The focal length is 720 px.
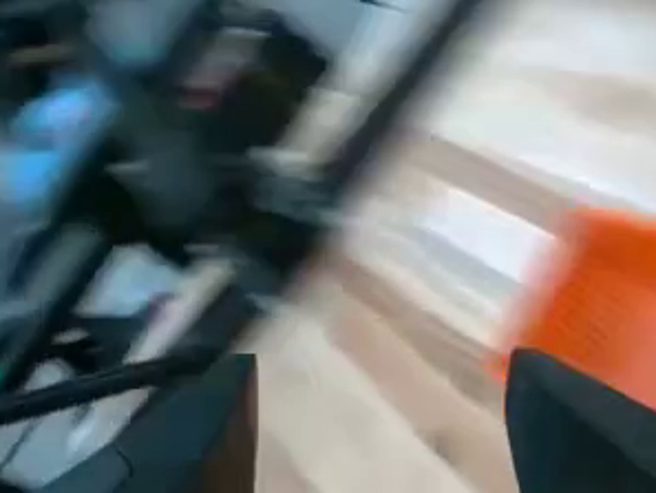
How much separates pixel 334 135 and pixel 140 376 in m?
0.336

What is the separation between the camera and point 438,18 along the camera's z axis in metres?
0.777

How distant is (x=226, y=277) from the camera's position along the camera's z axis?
2.640 ft

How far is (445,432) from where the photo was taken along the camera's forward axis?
1.632 ft

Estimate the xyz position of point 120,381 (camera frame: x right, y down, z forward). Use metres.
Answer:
(-0.207, 0.134, 0.703)

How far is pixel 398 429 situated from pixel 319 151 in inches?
14.91

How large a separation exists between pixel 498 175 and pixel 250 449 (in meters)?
0.523

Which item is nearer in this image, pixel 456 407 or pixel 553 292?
pixel 553 292

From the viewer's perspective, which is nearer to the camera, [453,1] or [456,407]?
[456,407]

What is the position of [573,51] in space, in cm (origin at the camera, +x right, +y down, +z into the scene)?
(20.4, -16.2, 60.1)

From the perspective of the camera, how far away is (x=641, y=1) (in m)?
0.572

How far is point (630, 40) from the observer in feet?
1.838

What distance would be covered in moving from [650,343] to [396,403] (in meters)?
0.194

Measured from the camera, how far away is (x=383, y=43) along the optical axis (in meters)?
0.840

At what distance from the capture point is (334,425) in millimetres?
579

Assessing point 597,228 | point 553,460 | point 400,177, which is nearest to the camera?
point 553,460

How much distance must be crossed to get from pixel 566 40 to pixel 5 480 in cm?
63.3

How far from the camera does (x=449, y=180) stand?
631 millimetres

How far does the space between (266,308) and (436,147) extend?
0.771ft

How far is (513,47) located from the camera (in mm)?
661

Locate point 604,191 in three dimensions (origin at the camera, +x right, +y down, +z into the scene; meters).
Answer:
(0.194, -0.039, 0.507)

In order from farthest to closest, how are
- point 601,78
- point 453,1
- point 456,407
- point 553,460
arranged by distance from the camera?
1. point 453,1
2. point 601,78
3. point 456,407
4. point 553,460
